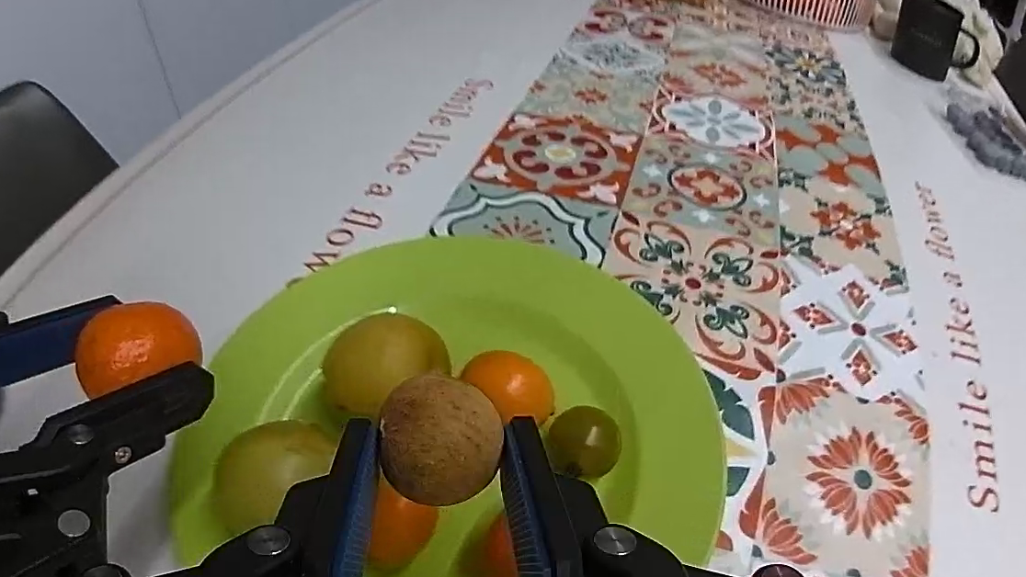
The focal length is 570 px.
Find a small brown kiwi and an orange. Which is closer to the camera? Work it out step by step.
Small brown kiwi: at (438, 426), depth ≈ 10.7 cm
Orange: at (127, 344), depth ≈ 14.1 cm
Depths: 10.7 < 14.1
Answer: small brown kiwi
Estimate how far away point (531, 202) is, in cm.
33.5
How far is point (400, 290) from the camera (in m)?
0.272
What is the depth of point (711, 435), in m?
0.194
